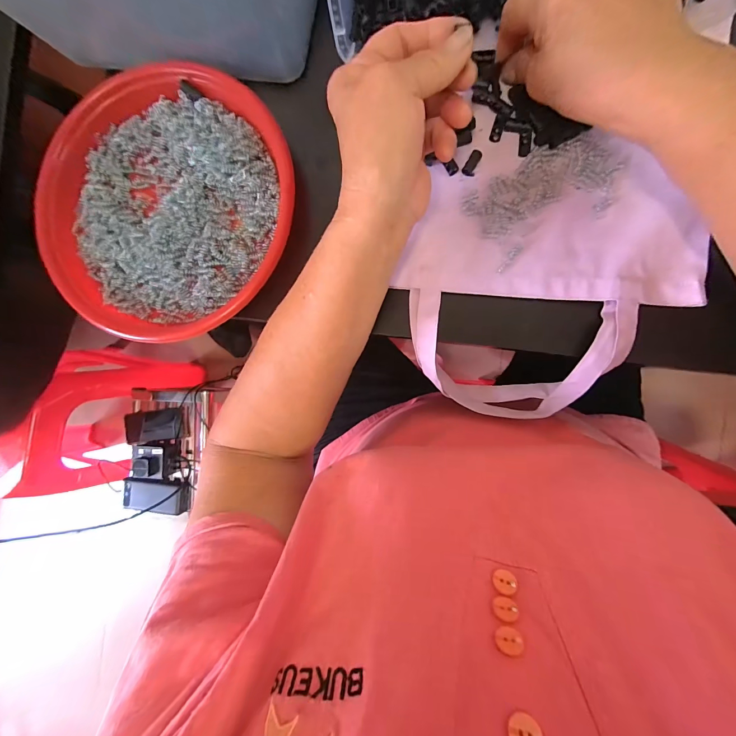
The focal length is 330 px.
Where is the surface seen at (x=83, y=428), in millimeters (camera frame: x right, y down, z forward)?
(-987, 210, 1130)

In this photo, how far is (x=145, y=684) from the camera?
147mm

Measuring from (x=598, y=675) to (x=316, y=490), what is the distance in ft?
0.56

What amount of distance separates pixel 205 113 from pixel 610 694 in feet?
1.52

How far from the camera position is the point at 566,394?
0.883 ft

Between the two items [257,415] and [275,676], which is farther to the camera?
[257,415]

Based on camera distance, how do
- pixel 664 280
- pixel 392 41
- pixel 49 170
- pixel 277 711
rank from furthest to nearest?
pixel 49 170 > pixel 664 280 > pixel 392 41 > pixel 277 711

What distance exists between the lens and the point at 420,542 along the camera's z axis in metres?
0.18

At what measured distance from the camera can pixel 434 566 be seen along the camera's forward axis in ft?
0.58

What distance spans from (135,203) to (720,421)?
135.4cm

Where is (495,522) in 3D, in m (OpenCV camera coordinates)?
(0.076, 0.092, 0.195)

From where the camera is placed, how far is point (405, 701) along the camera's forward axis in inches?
5.24

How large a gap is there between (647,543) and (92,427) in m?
1.51

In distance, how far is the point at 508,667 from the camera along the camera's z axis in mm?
145

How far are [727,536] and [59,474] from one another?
1.07 meters

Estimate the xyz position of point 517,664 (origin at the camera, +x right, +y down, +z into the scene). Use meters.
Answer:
(0.067, 0.132, 0.146)

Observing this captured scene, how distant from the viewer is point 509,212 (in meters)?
0.26

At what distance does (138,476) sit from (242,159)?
29.16 inches

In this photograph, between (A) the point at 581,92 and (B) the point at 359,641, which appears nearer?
(B) the point at 359,641

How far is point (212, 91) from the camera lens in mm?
285

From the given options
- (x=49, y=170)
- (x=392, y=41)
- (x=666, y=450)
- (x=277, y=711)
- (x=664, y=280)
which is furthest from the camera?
(x=666, y=450)

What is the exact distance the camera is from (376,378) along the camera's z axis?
478 millimetres

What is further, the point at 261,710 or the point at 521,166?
the point at 521,166
